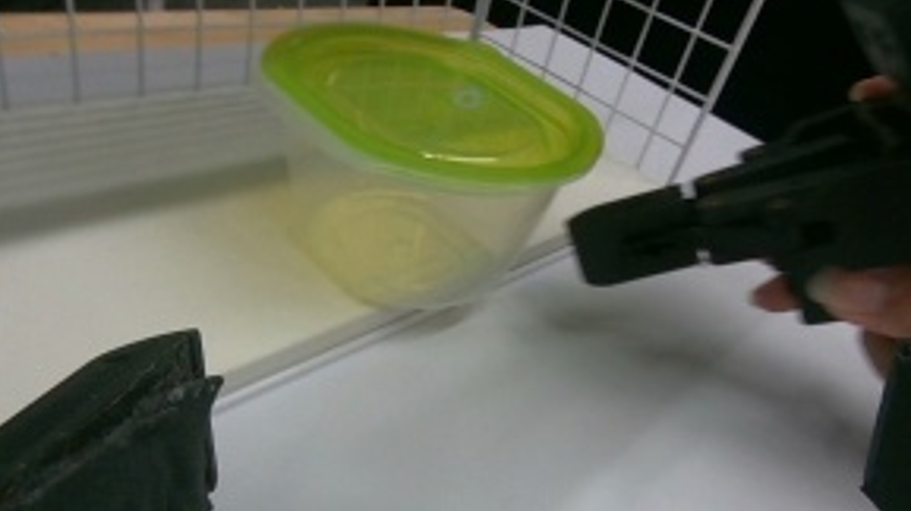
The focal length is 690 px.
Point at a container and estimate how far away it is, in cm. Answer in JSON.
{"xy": [414, 228], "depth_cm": 20.3}
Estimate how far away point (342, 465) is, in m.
0.195
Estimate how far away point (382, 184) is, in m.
0.193
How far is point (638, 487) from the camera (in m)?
0.219
